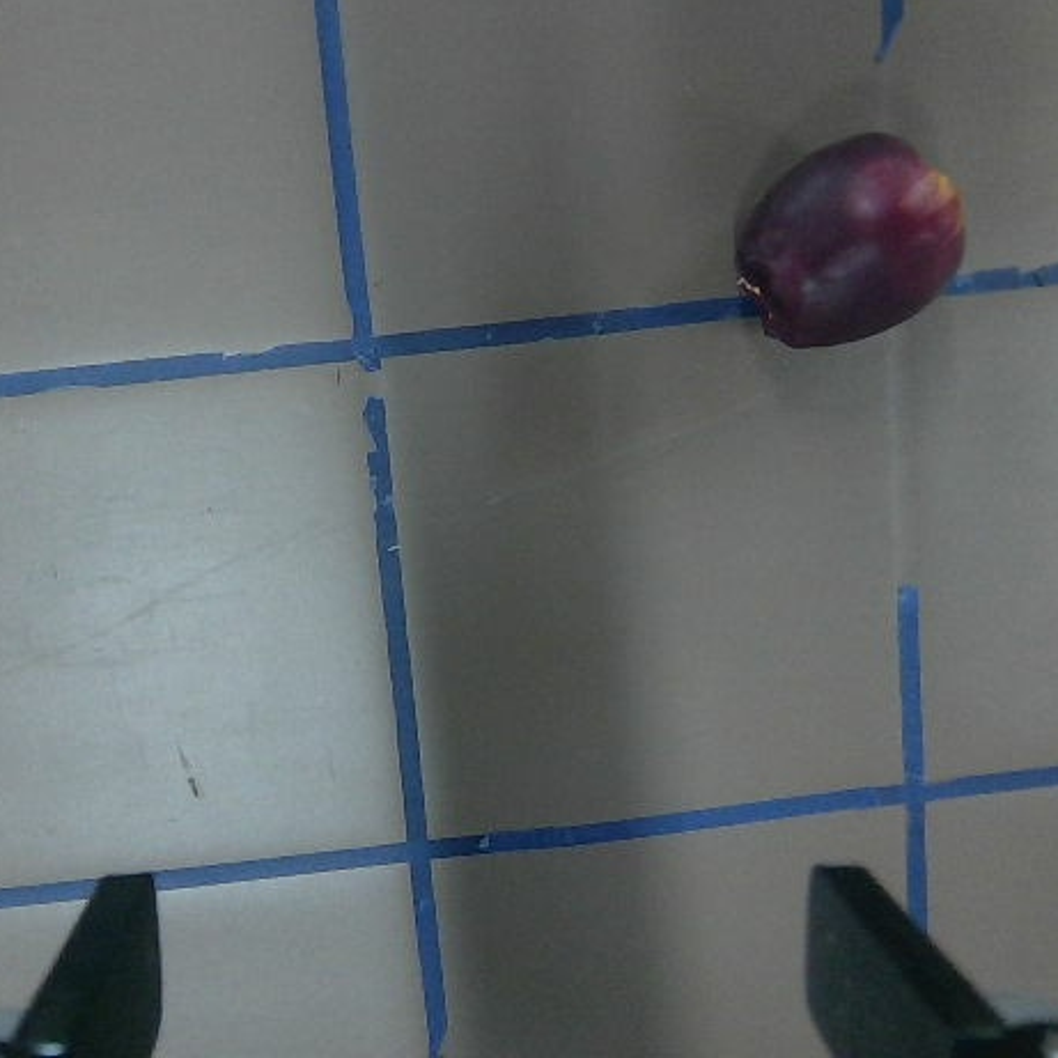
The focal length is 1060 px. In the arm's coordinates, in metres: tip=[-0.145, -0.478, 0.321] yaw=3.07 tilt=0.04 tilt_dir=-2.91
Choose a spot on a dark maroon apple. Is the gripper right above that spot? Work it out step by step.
Dark maroon apple: pixel (850, 244)
Going straight down, the gripper lands at: (398, 566)
Error right in the image ≈ 0.178 m
Error up in the image ≈ 0.133 m
Image right, in the arm's axes = (cos(yaw), sin(yaw)) = (cos(3.07), sin(3.07)) = (-0.997, 0.072)
Image up, in the arm's axes = (-sin(yaw), cos(yaw)) = (-0.072, -0.997)
Move = error right × image right + error up × image up = 0.178 × (-0.997, 0.072) + 0.133 × (-0.072, -0.997) = (-0.187, -0.120) m
Target = tip + move = (-0.145, -0.478) + (-0.187, -0.120) = (-0.332, -0.598) m
Distance to move = √((-0.187)² + (-0.120)²) = 0.222 m
Lined up (within 0.02 m)? 0.222 ≥ 0.02, so no
